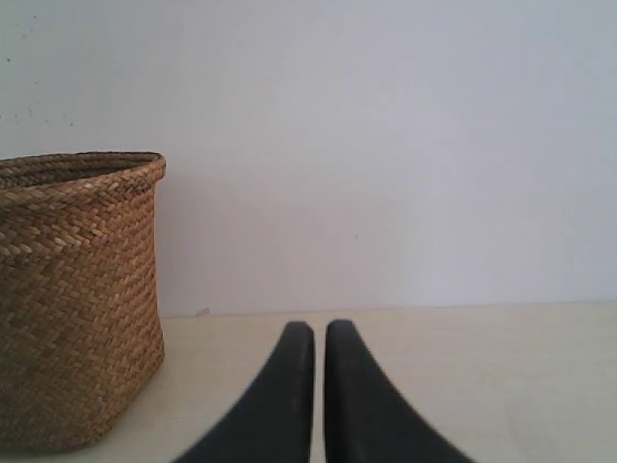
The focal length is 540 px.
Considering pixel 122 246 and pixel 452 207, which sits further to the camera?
pixel 452 207

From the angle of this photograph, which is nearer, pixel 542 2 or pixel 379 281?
pixel 542 2

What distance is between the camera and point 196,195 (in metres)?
0.681

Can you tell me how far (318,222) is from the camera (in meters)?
0.672

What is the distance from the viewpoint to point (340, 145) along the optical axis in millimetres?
637

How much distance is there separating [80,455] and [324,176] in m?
0.375

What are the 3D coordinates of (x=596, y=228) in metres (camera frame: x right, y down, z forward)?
(0.335, -0.003, 0.630)

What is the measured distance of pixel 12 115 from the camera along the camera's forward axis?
0.679 m

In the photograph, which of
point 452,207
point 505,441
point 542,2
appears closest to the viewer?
point 505,441

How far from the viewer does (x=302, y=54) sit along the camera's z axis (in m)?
0.610

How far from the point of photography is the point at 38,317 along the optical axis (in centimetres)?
46.1

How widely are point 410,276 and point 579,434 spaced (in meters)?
0.277

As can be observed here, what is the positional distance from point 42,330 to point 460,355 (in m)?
0.399

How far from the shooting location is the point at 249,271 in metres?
0.706

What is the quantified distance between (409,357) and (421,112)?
0.272 m

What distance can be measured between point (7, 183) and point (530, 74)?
60.0cm

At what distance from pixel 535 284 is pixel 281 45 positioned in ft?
1.355

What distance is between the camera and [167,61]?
24.90 inches

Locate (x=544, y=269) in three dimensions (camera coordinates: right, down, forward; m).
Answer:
(0.284, 0.046, 0.655)

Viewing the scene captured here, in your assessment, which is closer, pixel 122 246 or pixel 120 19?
pixel 122 246

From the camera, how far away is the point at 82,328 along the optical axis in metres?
0.480

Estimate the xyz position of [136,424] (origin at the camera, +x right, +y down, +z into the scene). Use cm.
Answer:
(-16.1, 18.1, 52.9)

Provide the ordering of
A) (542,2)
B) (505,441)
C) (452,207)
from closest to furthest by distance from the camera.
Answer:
(505,441) → (542,2) → (452,207)
